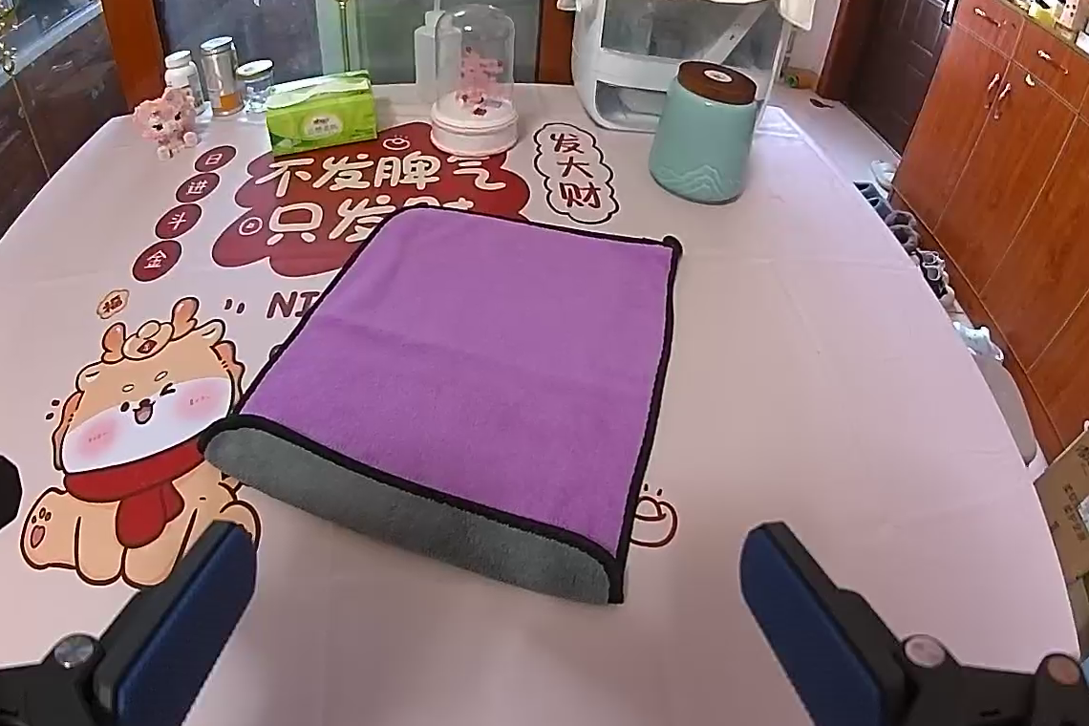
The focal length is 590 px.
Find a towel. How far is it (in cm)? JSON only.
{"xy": [460, 403], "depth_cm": 41.8}
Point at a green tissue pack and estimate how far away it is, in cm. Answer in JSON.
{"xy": [329, 110], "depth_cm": 62.7}
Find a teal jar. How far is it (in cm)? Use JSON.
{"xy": [699, 157], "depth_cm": 56.7}
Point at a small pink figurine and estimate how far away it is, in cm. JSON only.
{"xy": [163, 118], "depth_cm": 63.1}
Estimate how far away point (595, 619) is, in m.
0.320
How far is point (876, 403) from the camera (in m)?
0.430
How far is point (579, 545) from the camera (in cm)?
32.9
